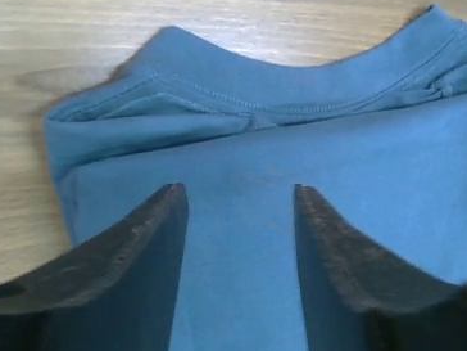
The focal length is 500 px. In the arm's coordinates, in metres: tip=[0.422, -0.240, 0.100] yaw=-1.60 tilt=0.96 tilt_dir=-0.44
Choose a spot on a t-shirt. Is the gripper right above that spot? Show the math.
T-shirt: at (407, 131)
Going straight down, the gripper lands at: (163, 173)
Offset right in the image ≈ 0.137 m
Offset up in the image ≈ 0.014 m
Image right, in the arm's axes = (cos(yaw), sin(yaw)) = (cos(-1.60), sin(-1.60)) = (-0.029, -1.000)
Image up, in the arm's axes = (-sin(yaw), cos(yaw)) = (1.000, -0.029)
Move = offset right × image right + offset up × image up = 0.137 × (-0.029, -1.000) + 0.014 × (1.000, -0.029) = (0.010, -0.137) m
Target = tip + move = (0.422, -0.240) + (0.010, -0.137) = (0.432, -0.377) m
Length of the move = √(0.010² + (-0.137)²) = 0.137 m
Lined up (within 0.02 m)? 0.137 ≥ 0.02, so no
